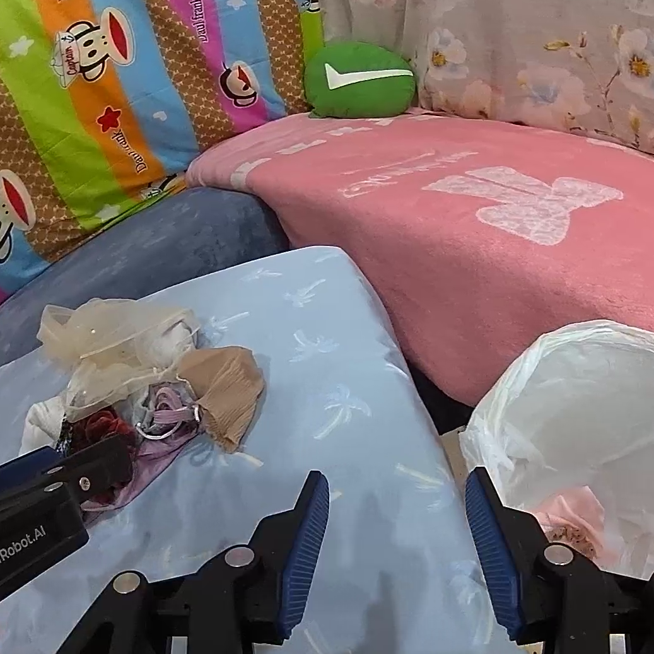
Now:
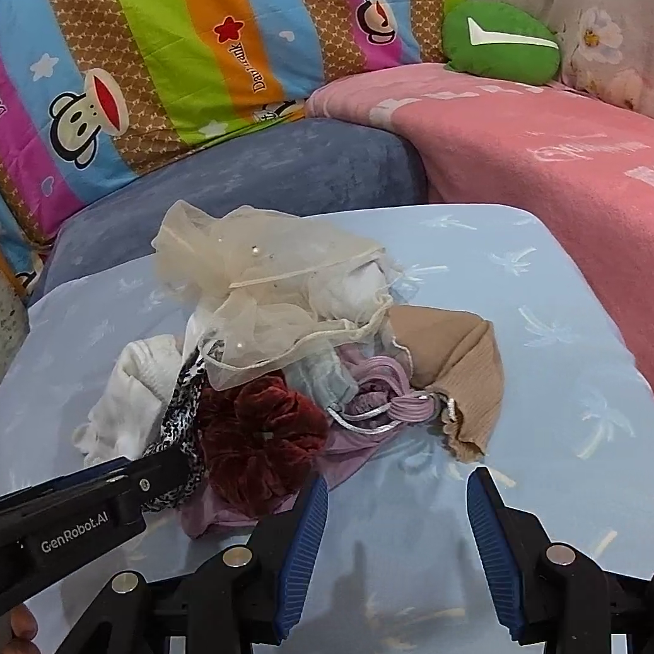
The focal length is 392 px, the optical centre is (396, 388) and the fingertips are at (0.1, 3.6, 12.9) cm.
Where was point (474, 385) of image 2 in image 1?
[228, 397]
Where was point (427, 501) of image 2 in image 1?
[204, 483]
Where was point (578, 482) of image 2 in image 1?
[311, 457]
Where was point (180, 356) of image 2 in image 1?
[64, 409]
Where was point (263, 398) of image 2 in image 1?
[97, 424]
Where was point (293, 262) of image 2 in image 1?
[119, 334]
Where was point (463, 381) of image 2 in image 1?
[217, 395]
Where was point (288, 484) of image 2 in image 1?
[117, 478]
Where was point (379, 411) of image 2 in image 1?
[164, 424]
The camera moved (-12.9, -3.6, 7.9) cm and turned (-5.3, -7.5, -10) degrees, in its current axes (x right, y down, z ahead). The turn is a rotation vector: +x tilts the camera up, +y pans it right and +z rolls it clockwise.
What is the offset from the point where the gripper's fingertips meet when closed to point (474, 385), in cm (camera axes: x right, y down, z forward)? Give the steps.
In image 1: (228, 397)
Lens distortion: too large to triangulate
Estimated depth ≈ 20.8 cm
Right of the camera = (x − centre x) × depth / focal length = (474 − 396) × 20.8 / 392 = 4.1 cm
Down from the camera = (y − centre y) × depth / focal length = (385 − 388) × 20.8 / 392 = -0.2 cm
From the fingertips = (right, down, depth) − fingertips = (4.1, -0.2, 20.8) − (0.1, 3.6, 12.9) = (4.0, -3.8, 7.9) cm
Would closing now pinch that exact spot? no
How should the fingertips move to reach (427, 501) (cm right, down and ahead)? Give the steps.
In image 1: (204, 483)
Lens distortion: too large to triangulate
Estimated depth ≈ 19.7 cm
Right of the camera = (x − centre x) × depth / focal length = (427 − 396) × 19.7 / 392 = 1.6 cm
Down from the camera = (y − centre y) × depth / focal length = (501 − 388) × 19.7 / 392 = 5.7 cm
From the fingertips = (right, down, depth) − fingertips = (1.6, 5.7, 19.7) − (0.1, 3.6, 12.9) = (1.5, 2.1, 6.8) cm
Would closing now pinch that exact spot? no
